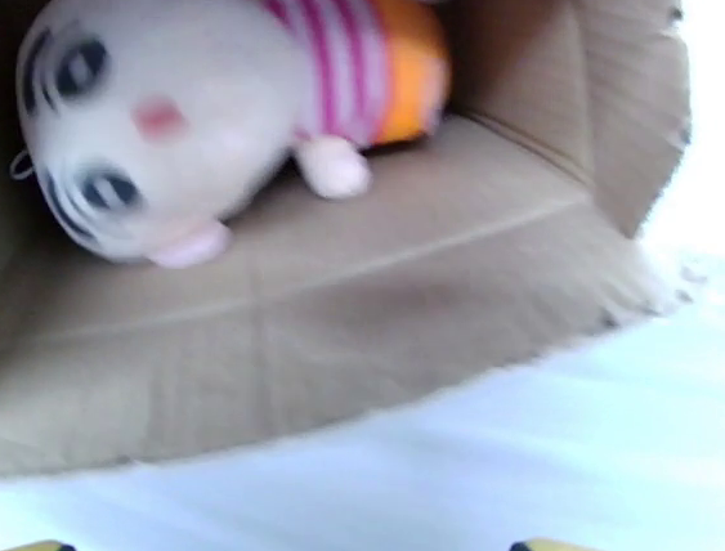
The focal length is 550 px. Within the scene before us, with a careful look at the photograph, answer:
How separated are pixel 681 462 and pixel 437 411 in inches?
6.63

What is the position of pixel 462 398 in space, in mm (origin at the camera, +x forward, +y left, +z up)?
(339, -66, -78)

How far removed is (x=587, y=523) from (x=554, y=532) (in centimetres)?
2.1

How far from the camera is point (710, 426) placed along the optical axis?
0.290 metres

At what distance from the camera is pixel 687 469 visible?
0.269 metres

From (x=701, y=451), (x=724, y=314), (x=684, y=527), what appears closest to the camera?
(x=684, y=527)

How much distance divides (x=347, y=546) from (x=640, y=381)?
22.4cm

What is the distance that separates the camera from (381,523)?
27.4cm

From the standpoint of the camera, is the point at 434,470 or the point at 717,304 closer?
the point at 434,470

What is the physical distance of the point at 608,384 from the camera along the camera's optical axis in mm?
334

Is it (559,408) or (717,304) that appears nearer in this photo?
(559,408)

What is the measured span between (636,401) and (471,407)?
0.116m

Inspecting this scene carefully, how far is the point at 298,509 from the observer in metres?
0.285

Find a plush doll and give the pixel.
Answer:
(177, 107)

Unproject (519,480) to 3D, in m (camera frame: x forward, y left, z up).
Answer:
(0.285, -0.093, -0.115)

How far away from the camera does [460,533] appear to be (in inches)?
10.36

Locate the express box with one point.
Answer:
[332, 313]

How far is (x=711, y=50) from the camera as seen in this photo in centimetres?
35.8

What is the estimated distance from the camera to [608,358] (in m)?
0.352
